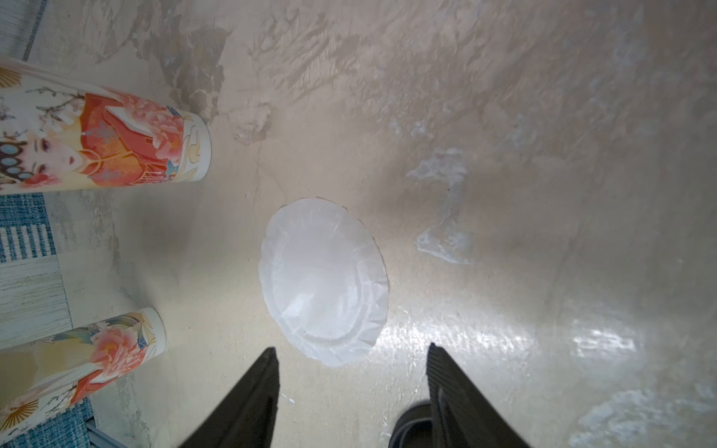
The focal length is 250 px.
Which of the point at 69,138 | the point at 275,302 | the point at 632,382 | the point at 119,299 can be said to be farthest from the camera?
the point at 119,299

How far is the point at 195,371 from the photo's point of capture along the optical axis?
303 mm

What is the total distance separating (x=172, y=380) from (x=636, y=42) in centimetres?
50.3

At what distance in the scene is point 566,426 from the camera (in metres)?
0.125

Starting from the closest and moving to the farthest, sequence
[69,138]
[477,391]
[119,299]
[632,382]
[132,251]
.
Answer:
[477,391], [632,382], [69,138], [132,251], [119,299]

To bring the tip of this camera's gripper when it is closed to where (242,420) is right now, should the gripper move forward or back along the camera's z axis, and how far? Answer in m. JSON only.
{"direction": "back", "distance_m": 0.031}

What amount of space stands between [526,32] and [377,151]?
87mm

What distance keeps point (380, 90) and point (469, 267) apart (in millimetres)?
109

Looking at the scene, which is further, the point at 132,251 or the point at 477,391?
the point at 132,251

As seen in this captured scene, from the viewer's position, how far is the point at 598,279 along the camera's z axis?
11.3 cm

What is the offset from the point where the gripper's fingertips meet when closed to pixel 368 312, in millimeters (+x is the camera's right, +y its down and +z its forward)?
(10, 8, 80)

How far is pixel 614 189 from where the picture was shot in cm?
10.8

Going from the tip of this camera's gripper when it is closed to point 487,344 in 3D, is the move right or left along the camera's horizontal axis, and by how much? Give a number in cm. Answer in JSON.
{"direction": "right", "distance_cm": 7.3}

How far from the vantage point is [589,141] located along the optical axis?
0.110 meters

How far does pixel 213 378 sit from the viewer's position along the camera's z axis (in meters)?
0.286

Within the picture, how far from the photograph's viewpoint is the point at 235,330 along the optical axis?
254 millimetres

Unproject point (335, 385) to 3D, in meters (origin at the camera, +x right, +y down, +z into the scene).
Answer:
(-0.015, 0.120, 0.198)

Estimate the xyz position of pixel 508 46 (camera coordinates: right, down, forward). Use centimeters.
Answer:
(7.3, -7.8, 12.0)

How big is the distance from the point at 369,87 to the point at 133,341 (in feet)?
1.233

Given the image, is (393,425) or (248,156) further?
(248,156)

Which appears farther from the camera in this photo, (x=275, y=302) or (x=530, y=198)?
(x=275, y=302)

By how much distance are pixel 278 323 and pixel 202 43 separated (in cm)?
24.4

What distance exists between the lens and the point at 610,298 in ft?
0.368

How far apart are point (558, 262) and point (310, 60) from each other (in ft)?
0.607

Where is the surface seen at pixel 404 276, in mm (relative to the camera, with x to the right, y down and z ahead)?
(32, 32, 159)

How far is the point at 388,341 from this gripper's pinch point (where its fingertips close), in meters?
0.082

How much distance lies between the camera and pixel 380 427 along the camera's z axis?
0.594 ft
